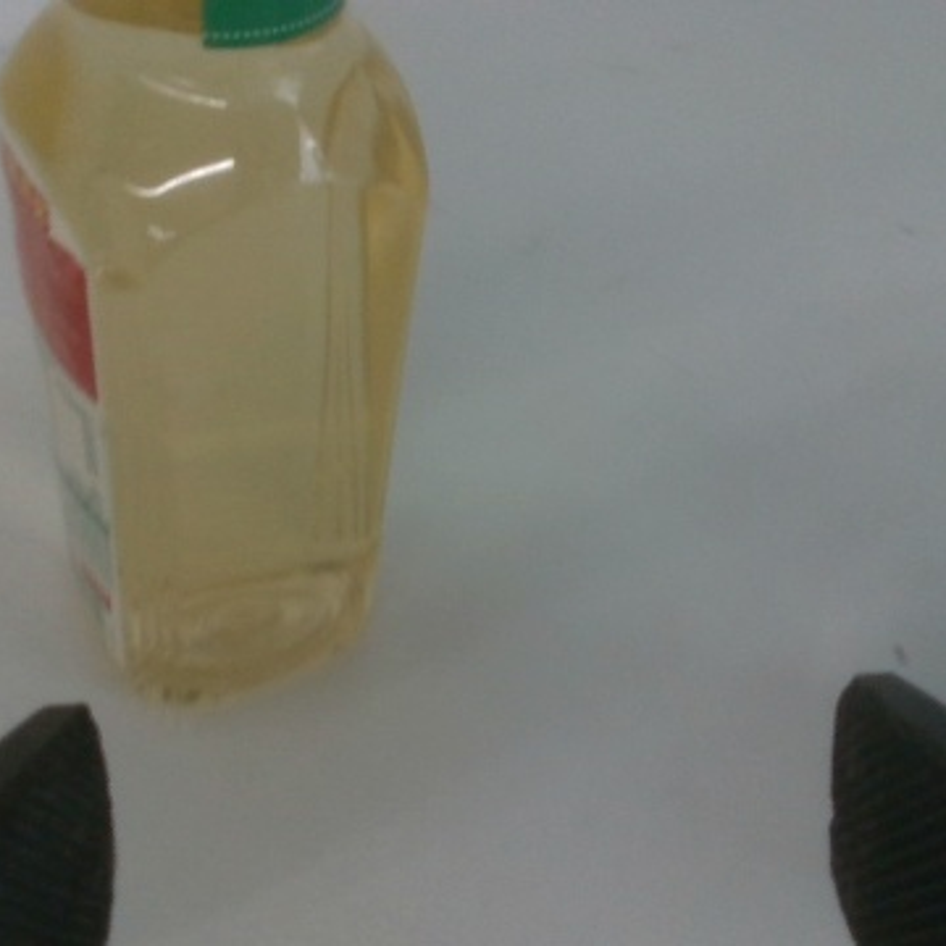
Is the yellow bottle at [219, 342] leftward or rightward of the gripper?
left

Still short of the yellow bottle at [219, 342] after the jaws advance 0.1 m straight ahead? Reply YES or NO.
NO.

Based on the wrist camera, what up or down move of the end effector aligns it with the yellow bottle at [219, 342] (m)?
0.023 up

